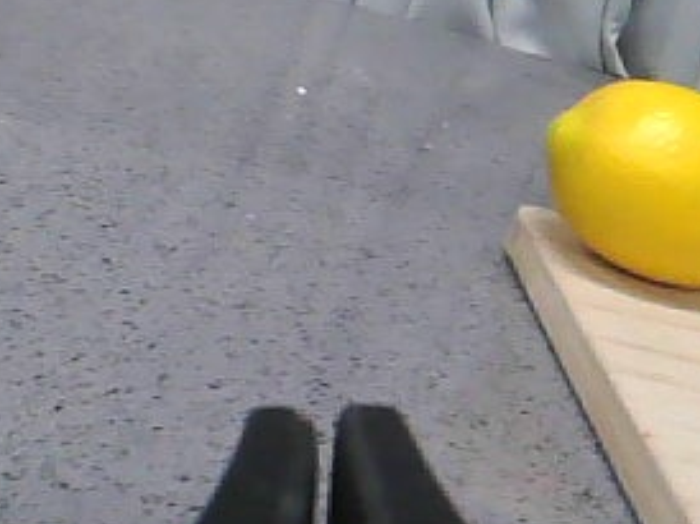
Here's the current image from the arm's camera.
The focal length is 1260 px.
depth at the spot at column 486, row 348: 395 millimeters.
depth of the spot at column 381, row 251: 436 millimeters.
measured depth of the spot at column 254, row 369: 341 millimeters.
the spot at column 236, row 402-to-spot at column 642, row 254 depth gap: 85 millimeters.
